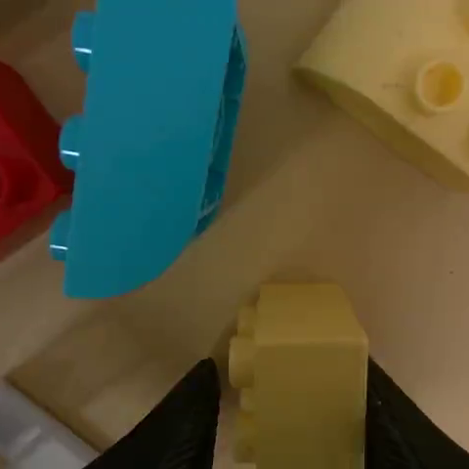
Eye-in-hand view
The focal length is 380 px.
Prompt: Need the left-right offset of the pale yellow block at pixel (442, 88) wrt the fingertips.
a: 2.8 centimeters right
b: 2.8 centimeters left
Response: a: 2.8 centimeters right

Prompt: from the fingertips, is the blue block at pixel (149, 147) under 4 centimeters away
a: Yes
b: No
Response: b: No

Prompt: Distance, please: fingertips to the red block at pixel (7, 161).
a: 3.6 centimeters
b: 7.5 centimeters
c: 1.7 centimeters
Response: b: 7.5 centimeters

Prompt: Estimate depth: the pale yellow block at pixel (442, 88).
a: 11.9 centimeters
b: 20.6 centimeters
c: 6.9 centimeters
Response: c: 6.9 centimeters

